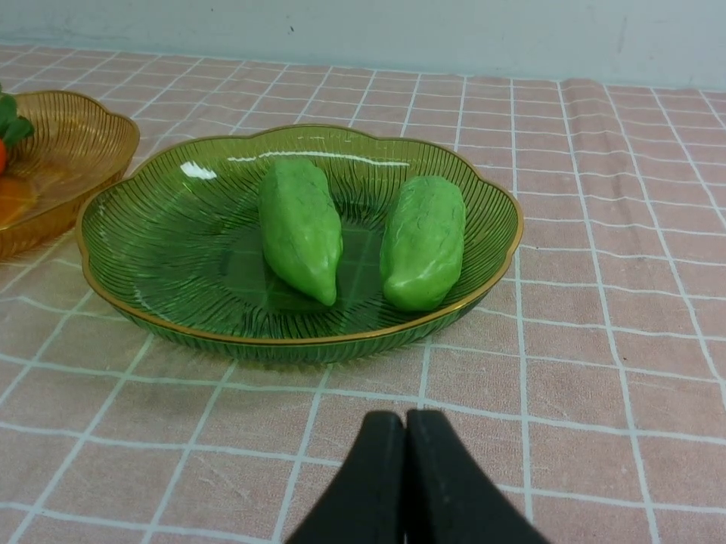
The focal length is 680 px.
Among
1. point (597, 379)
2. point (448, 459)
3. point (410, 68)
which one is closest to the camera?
point (448, 459)

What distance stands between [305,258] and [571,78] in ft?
1.68

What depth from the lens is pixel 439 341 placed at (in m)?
0.36

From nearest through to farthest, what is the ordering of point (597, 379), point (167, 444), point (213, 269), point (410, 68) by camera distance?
1. point (167, 444)
2. point (597, 379)
3. point (213, 269)
4. point (410, 68)

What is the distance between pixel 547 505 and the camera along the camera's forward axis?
0.914 ft

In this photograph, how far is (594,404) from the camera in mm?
328

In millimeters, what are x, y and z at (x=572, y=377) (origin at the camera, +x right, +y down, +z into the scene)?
(106, 53, 343)

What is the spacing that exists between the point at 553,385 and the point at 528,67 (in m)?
0.52

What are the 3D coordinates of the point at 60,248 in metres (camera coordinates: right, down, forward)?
(-0.186, -0.015, 0.431)

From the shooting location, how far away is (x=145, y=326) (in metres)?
0.33

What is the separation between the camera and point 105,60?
0.78m

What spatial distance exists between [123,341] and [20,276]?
0.308ft

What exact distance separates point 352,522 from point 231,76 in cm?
71.7

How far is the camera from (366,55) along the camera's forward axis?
0.79 m

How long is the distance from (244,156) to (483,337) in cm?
22.2

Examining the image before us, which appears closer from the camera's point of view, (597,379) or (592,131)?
(597,379)

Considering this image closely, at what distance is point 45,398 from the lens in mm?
327

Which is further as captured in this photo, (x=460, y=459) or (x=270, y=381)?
(x=270, y=381)

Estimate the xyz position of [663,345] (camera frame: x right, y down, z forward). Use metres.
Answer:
(0.162, 0.040, 0.366)

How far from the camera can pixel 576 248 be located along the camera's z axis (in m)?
0.45

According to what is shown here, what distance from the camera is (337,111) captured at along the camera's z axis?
663mm

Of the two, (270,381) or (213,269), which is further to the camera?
(213,269)

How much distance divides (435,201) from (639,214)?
0.602 feet
